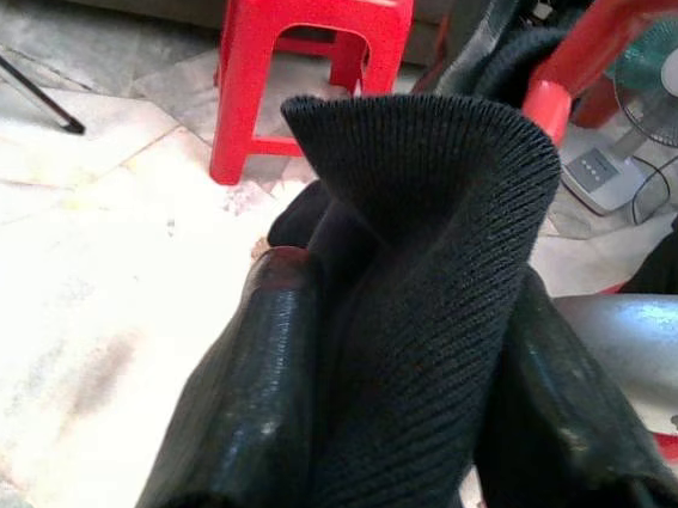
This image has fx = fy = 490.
Q: Verify: the spot at pixel (18,435) has smaller depth from the camera than the spot at pixel (217,90).
A: yes
Q: Let me know the depth of the spot at pixel (597,171). Answer in centimetres.
A: 131.8 centimeters
Q: Can you tell how far the spot at pixel (144,374) is from the camera? Answer in centimetres.
A: 79.8 centimeters
